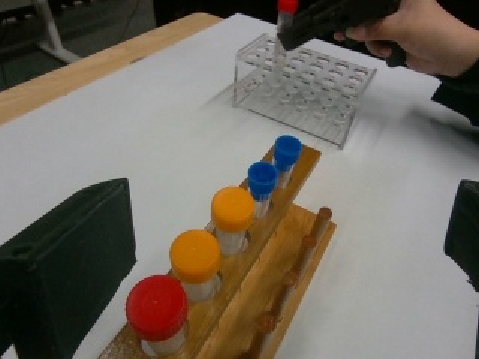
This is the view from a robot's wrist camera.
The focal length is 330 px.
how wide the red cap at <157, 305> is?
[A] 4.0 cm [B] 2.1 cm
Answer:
[B] 2.1 cm
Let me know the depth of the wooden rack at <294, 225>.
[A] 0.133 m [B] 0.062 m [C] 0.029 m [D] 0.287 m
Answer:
[D] 0.287 m
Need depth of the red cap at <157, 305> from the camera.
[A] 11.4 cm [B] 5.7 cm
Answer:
[A] 11.4 cm
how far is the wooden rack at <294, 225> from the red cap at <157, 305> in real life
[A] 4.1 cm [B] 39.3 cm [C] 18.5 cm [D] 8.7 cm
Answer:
[C] 18.5 cm
